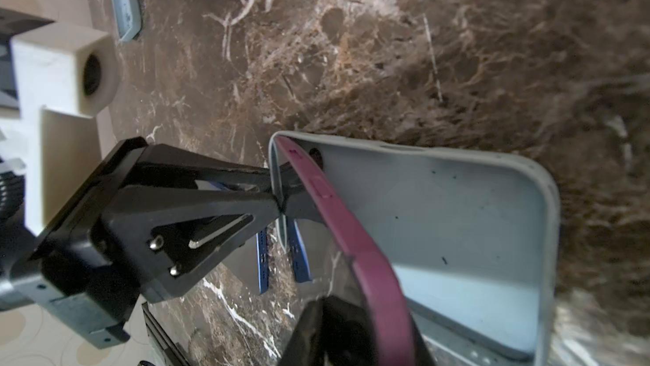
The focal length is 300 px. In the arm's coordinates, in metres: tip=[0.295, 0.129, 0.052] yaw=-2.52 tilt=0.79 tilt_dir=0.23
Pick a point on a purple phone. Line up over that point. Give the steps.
Purple phone: pixel (388, 311)
Going straight down, the gripper lands at: (423, 258)
Gap right in the image ≈ 0.023 m (as if seen from straight overhead; perspective puts the point's pixel left of the landing spot)
Gap up in the image ≈ 0.022 m (as if seen from straight overhead; perspective puts the point's pixel below the landing spot)
Image right, in the arm's axes = (cos(yaw), sin(yaw)) = (cos(-2.52), sin(-2.52)) = (-0.813, -0.582)
Image up, in the arm's axes = (-sin(yaw), cos(yaw)) = (0.582, -0.813)
Move = gap right · image right + gap up · image up = 0.023 · (-0.813, -0.582) + 0.022 · (0.582, -0.813) = (-0.006, -0.031) m
Target = tip + move = (0.295, 0.129) + (-0.006, -0.031) = (0.289, 0.098) m
Distance to move = √((-0.006)² + (-0.031)²) = 0.032 m
Lined up to begin with (within 0.02 m)? 0.032 ≥ 0.02, so no
